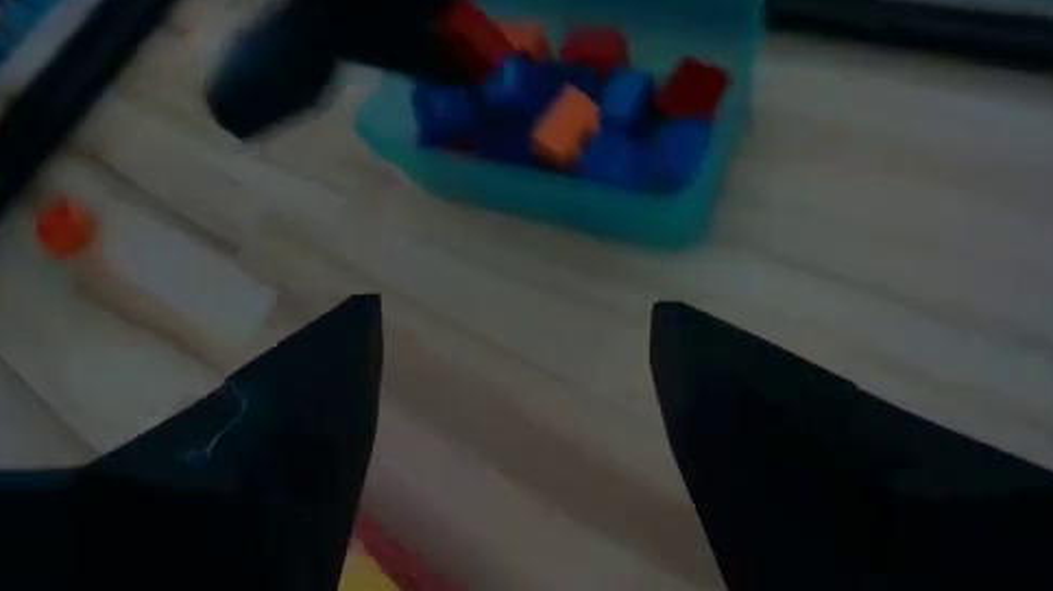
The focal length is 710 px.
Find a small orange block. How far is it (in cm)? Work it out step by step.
Pixel: (570, 123)
Endpoints: (544, 157), (589, 98)
Span in pixels = √((589 - 544)² + (157 - 98)²) = 74 px
Real span ≈ 3.6 cm
Distance = focal length × real span / span in pixels = 710 × 3.6 / 74 = 34.5 cm
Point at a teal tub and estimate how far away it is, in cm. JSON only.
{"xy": [685, 14], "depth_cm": 36.3}
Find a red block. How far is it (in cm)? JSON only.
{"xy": [692, 97], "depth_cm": 35.8}
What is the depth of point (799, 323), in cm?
31.0
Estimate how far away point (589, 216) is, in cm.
34.1
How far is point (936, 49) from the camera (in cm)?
34.8
